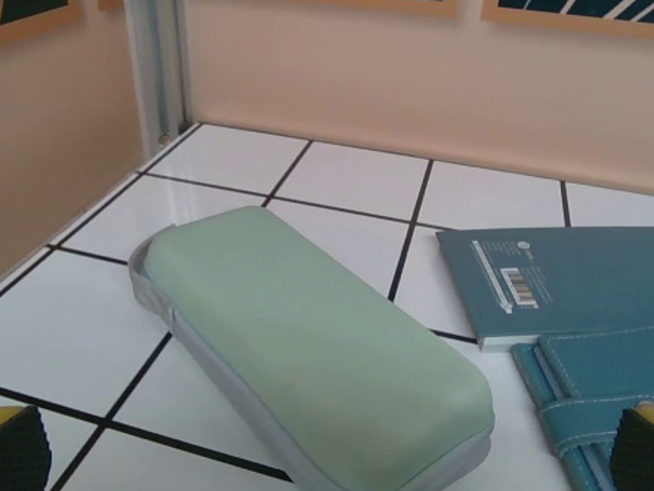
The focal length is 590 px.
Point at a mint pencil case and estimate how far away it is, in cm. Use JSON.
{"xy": [375, 416], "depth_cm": 19.9}
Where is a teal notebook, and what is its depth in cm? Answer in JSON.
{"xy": [528, 283], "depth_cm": 31.5}
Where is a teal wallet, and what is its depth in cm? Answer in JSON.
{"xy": [585, 379], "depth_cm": 25.5}
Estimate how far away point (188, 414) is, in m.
0.249
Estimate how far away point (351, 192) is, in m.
0.415
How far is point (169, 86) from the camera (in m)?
0.519
